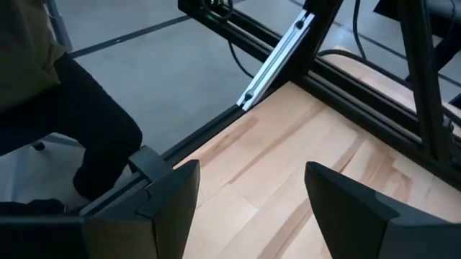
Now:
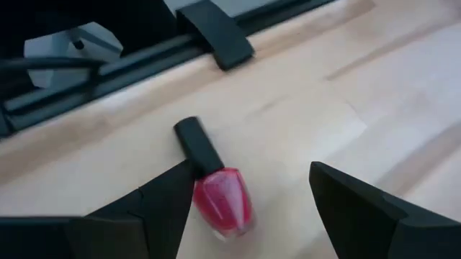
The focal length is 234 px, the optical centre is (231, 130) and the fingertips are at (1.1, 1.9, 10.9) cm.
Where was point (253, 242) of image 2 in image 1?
out of view
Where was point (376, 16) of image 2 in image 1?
[258, 129]
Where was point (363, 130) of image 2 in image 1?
[255, 213]
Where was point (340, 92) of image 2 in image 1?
[238, 190]
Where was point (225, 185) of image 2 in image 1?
out of view
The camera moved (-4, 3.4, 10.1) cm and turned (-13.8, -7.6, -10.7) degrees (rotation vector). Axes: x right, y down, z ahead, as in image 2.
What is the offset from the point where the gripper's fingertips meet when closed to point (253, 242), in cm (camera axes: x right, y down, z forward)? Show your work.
Same point in image 1: out of view, so can't triangulate
Estimated depth ≈ 11.7 cm
Right of the camera = (x − centre x) × depth ÷ focal length = (253 − 231) × 11.7 ÷ 234 = 1.1 cm
Down from the camera = (y − centre y) × depth ÷ focal length = (242 − 130) × 11.7 ÷ 234 = 5.6 cm
Offset = (right, down, depth) − fingertips = (1.1, 5.6, 11.7) − (1.1, 1.9, 10.9) = (0.0, 3.7, 0.8) cm
Between the fingers? no
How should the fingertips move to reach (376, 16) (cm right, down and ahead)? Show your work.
Same point in image 1: (258, 129)
Lens distortion: small
Corrected for the turn = (258, 129) rotated by (13.8, 7.6, 10.7) degrees = (296, 79)
Parallax in x = 296 − 376 = -80 px
Pixels from centre = 296 − 231 = 65 px
Depth = (focal length × move right − pixels from centre × move ahead) ÷ parallax = (234 × (-4) − 65 × 10.1) ÷ (-80) = (-936 − 656.5) ÷ (-80) = -1592.5 ÷ (-80) = 19.9 cm
Right of the camera ≈ 12.5 cm
Down from the camera ≈ -9.9 cm
Offset = (right, down, depth) − fingertips = (12.5, -9.9, 19.9) − (1.1, 1.9, 10.9) = (11.4, -11.8, 9.0) cm
Between the fingers? no
